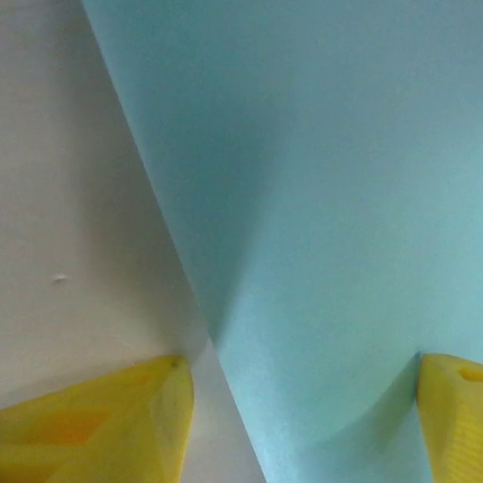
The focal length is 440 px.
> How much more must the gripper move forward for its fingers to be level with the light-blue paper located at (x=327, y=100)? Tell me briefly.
That'd be 0.7 inches.
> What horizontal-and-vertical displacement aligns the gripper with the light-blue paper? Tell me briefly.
0.2 inches right and 2.1 inches up in the gripper frame.
